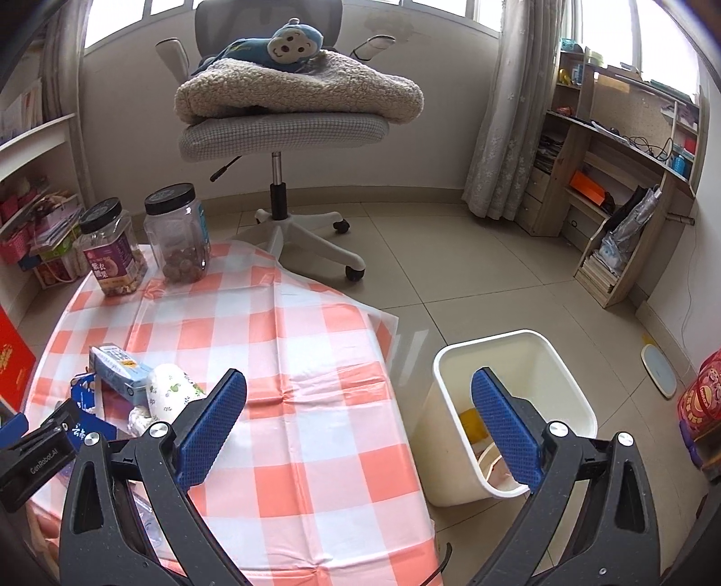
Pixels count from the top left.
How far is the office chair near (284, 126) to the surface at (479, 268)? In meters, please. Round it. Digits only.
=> 0.87
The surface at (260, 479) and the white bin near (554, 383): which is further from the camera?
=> white bin near (554, 383)
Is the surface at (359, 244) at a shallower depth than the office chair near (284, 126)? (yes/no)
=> no
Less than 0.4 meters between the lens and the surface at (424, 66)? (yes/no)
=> no
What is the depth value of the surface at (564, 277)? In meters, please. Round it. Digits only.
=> 1.05
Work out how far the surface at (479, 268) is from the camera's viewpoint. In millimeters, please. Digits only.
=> 1025
